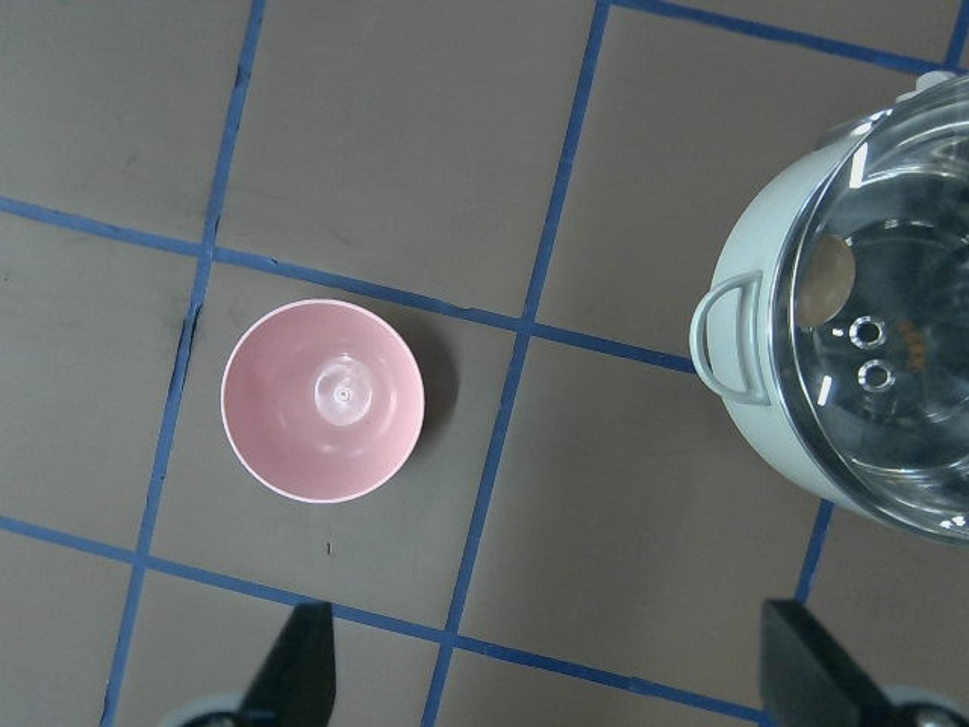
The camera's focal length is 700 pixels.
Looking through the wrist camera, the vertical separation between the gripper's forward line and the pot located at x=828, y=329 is 0.05 meters up.
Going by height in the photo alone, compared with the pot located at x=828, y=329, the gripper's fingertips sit lower.
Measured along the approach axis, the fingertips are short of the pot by 0.29 meters.
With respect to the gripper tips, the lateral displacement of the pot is 0.20 meters to the right.
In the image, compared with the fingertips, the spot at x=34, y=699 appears lower.
